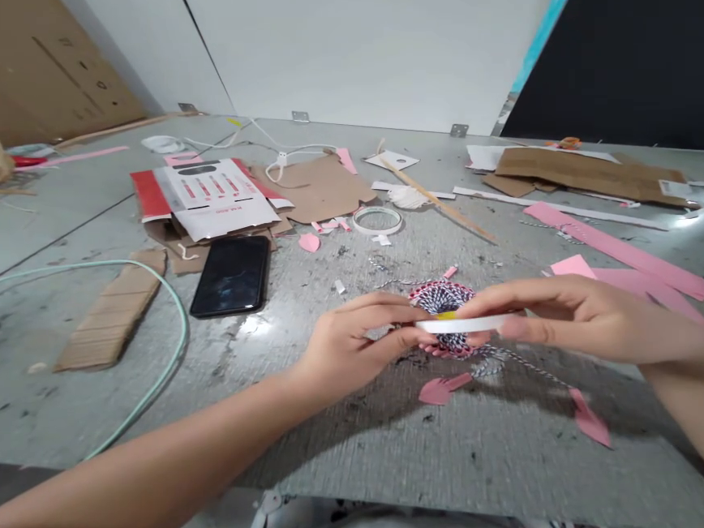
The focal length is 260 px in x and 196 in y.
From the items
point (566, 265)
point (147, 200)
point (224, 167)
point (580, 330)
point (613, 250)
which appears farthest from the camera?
point (224, 167)

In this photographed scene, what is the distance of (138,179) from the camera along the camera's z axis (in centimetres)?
51.1

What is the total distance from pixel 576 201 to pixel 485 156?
0.26m

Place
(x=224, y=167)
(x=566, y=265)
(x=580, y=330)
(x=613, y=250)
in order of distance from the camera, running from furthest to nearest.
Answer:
(x=224, y=167), (x=613, y=250), (x=566, y=265), (x=580, y=330)

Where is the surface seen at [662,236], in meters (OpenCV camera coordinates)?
(0.579, -0.068, 0.398)

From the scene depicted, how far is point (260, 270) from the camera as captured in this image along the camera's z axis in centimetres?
36.9

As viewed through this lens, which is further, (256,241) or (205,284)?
(256,241)

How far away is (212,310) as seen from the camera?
338 mm

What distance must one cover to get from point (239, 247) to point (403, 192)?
305 millimetres

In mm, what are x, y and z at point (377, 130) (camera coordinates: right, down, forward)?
(82, -561, 779)

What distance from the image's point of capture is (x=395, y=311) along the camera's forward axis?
0.20 m

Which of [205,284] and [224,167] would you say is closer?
[205,284]

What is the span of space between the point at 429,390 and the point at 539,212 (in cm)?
46.1

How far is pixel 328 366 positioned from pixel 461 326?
0.343ft

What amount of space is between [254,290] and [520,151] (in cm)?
71.9

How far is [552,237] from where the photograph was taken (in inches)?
15.81

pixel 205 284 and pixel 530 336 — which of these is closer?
pixel 530 336

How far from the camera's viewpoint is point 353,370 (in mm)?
195

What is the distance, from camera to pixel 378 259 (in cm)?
38.5

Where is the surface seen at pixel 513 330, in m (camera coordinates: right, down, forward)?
(0.103, 0.056, 0.152)

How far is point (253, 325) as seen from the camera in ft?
1.06

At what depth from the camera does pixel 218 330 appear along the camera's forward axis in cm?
32.4

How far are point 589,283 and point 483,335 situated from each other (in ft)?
0.27
